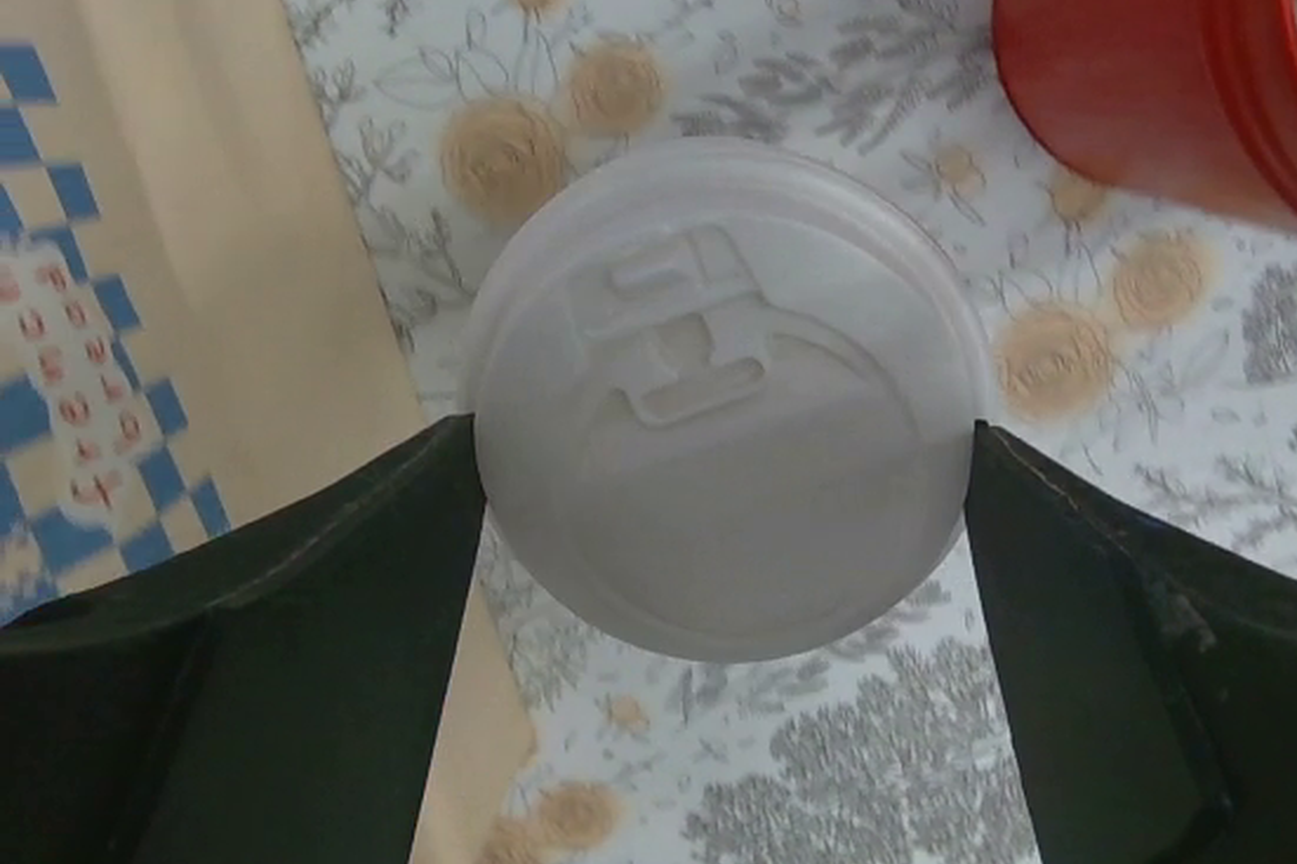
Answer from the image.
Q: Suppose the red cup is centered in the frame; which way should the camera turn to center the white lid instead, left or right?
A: left
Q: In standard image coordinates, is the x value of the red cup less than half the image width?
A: no
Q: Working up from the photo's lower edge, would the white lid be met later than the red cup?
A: no
